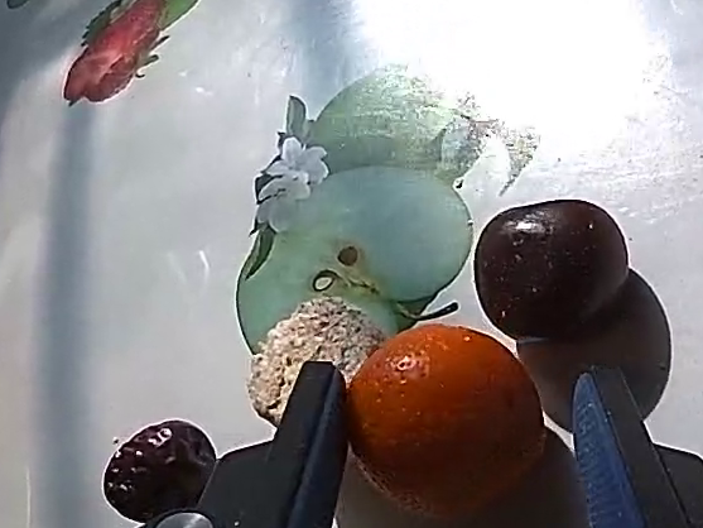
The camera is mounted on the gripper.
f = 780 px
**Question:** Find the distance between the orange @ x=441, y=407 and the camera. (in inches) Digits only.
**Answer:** 4.4

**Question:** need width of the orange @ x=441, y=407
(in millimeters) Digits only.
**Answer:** 30

